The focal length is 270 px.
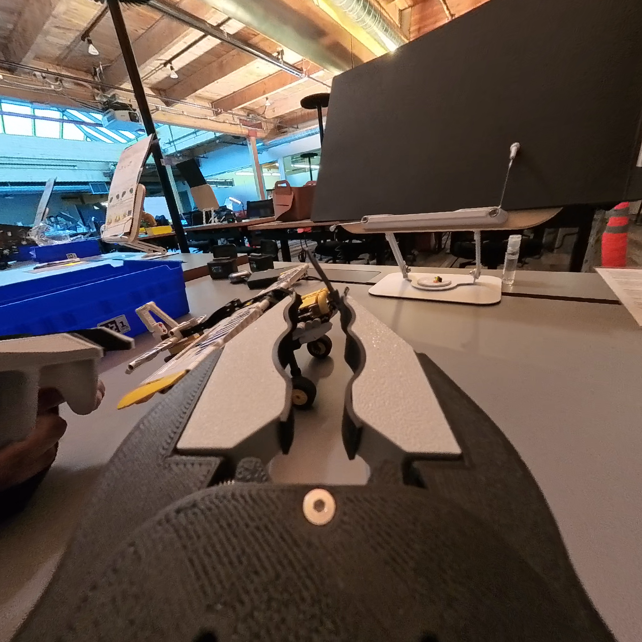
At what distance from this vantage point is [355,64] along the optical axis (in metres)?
3.970

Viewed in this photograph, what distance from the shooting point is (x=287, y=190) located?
7.491 ft

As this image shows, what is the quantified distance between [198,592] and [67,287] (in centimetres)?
69.3

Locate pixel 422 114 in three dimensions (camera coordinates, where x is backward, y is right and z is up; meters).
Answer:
(-0.425, 0.161, 0.326)

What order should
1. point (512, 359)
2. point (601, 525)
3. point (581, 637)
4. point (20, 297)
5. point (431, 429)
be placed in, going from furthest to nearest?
point (20, 297)
point (512, 359)
point (601, 525)
point (431, 429)
point (581, 637)

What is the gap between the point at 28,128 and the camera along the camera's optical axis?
4643 mm

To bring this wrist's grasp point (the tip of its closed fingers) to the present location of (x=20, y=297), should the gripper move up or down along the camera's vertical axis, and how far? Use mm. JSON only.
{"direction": "up", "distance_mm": 27}

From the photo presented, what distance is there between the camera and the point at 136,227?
1061mm

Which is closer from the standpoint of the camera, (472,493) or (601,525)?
(472,493)

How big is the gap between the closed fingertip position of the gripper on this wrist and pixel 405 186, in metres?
0.377

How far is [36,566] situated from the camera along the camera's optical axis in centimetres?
15.7

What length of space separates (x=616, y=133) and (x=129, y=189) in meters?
1.434

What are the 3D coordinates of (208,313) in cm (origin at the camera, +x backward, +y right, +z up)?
(-53.0, -22.2, 1.5)

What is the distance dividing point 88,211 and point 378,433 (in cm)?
682.7

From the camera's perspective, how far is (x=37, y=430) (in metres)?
0.187

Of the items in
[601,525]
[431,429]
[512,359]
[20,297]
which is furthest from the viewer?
[20,297]

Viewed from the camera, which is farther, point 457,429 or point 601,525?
point 601,525

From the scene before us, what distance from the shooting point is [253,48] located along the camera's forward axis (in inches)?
153.76

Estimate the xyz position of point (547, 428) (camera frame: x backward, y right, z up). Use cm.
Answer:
(-20.7, 17.4, -8.2)

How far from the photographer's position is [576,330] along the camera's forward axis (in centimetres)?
33.1

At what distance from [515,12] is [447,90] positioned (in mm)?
104

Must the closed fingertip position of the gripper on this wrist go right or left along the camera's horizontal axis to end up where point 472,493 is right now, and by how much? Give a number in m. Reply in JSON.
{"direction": "right", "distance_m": 0.031}

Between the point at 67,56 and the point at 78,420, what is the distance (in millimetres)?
6916

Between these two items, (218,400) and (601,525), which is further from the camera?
(601,525)

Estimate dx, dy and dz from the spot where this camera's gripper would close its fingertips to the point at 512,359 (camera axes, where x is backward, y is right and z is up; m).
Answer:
(-0.139, 0.207, -0.057)

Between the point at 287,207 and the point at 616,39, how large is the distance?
7.270 ft

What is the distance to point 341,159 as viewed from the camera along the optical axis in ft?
1.688
